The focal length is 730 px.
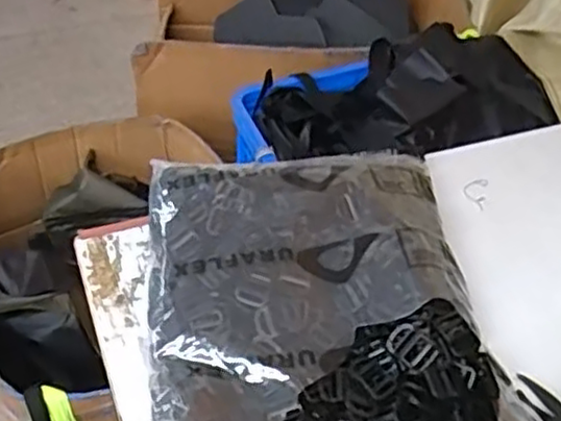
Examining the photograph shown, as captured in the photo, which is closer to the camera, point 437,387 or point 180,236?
point 437,387

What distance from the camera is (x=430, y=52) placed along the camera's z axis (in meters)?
1.117

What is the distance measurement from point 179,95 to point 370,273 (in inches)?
29.72

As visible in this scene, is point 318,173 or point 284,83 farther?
point 284,83

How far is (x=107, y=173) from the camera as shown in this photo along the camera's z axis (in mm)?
1208

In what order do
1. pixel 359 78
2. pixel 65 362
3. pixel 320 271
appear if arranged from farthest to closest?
pixel 359 78 > pixel 65 362 > pixel 320 271

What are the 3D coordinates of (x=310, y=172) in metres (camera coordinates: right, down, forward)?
(0.026, -0.034, 0.652)

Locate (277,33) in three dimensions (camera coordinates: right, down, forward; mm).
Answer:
(-6, -376, 1569)

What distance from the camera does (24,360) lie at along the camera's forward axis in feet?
3.328

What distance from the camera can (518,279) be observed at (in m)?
0.698

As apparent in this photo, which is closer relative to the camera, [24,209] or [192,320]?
[192,320]

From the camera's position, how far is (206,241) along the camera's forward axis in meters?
0.610

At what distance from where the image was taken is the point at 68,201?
1156 millimetres

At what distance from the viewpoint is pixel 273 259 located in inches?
23.12

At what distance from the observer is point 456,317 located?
1.861ft

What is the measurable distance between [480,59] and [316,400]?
2.635 ft

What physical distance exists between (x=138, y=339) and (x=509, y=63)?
2.893 ft

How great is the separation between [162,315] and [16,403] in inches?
14.03

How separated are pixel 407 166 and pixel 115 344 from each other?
31.7 cm

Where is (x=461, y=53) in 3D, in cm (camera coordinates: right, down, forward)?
(28.2, -24.5, 116.6)

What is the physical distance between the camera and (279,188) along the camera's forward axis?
646mm

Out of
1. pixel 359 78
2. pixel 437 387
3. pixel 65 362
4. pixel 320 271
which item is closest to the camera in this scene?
pixel 437 387

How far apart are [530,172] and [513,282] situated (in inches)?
5.15
